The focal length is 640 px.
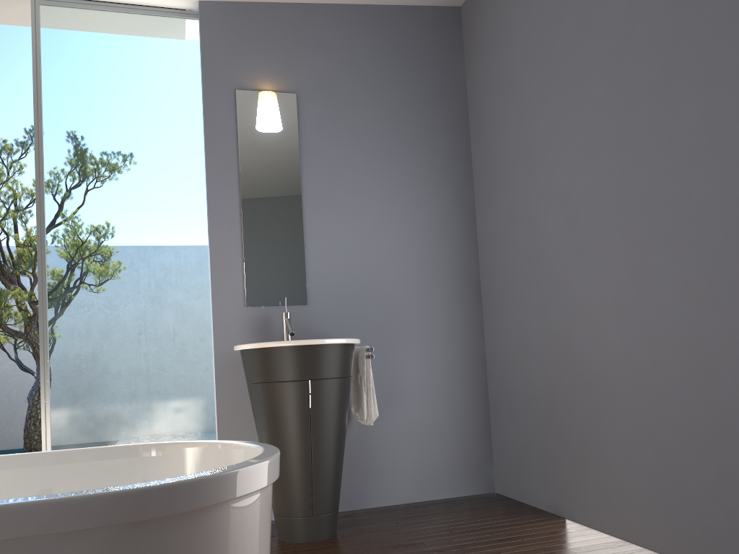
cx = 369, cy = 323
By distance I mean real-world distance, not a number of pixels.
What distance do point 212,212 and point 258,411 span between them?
1.23m

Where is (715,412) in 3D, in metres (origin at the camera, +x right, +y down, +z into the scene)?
(1.26, 0.32, 2.32)

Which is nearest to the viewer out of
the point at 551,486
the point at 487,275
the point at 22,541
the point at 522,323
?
the point at 22,541

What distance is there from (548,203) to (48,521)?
281 cm

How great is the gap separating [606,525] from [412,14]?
3228 mm

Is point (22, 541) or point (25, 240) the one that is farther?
point (25, 240)

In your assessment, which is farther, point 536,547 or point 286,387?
point 286,387

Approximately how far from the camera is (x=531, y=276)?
3484 millimetres

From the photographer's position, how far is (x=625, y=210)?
2.74m

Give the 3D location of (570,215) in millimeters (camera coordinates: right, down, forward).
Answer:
(983, -528, 3121)

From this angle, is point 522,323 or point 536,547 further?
point 522,323

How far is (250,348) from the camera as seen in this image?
3061mm

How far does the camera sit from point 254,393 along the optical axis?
3.12m

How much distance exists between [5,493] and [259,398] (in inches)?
53.5

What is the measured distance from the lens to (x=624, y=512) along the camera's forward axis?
9.25ft

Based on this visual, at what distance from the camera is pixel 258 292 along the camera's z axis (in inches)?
144

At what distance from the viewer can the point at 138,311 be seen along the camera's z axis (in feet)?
11.7

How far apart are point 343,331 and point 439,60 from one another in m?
1.88

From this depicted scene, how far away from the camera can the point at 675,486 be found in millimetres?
2523

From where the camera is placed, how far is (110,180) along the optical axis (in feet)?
11.8

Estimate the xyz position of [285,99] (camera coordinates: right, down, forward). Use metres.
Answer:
(-0.50, -1.33, 3.79)

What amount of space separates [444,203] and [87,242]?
6.95 feet

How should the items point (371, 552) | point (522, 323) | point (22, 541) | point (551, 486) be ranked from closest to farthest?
point (22, 541)
point (371, 552)
point (551, 486)
point (522, 323)
